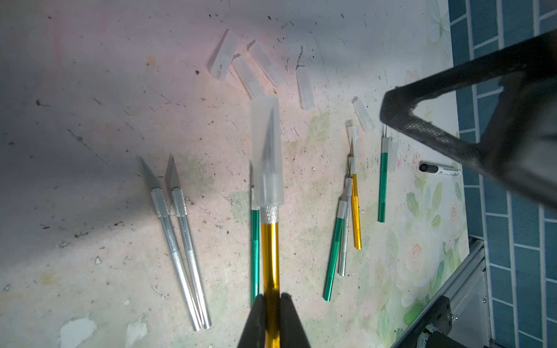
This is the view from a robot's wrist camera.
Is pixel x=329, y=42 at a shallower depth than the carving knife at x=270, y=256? Nope.
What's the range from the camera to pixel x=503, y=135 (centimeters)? The camera is 9 centimeters from pixel x=503, y=135.
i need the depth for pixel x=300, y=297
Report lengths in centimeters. I'd estimate 22 centimeters.
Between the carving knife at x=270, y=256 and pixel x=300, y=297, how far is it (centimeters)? approx 17 centimeters
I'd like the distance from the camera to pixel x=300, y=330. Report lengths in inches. It's about 3 inches away.
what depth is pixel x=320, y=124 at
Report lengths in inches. Pixel x=320, y=124 sits about 9 inches away.
